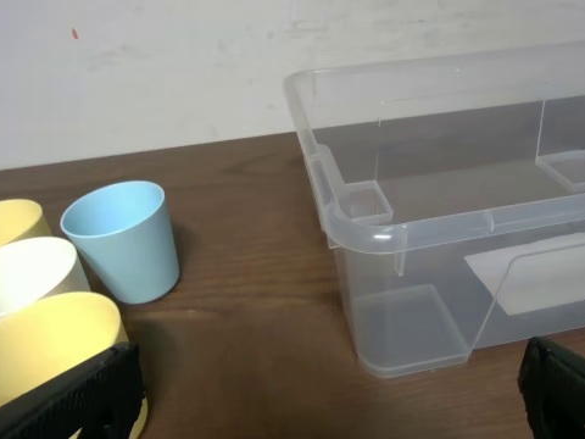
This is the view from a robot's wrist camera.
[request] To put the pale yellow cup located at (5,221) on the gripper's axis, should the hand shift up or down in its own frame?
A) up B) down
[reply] B) down
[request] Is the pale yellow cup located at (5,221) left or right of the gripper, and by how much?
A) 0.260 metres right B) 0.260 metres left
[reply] B) 0.260 metres left
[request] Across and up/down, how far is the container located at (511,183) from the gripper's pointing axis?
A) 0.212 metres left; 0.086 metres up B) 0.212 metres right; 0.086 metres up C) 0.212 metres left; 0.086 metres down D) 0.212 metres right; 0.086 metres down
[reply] D) 0.212 metres right; 0.086 metres down
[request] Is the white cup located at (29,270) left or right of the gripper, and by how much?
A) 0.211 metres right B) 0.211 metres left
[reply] B) 0.211 metres left
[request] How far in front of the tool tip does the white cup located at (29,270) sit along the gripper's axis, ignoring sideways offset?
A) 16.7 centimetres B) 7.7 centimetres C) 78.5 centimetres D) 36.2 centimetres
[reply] A) 16.7 centimetres
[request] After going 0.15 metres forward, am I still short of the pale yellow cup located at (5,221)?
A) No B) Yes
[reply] B) Yes
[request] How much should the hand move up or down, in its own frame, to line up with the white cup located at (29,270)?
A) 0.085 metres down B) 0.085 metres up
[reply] A) 0.085 metres down
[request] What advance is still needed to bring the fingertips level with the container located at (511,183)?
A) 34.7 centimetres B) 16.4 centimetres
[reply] A) 34.7 centimetres
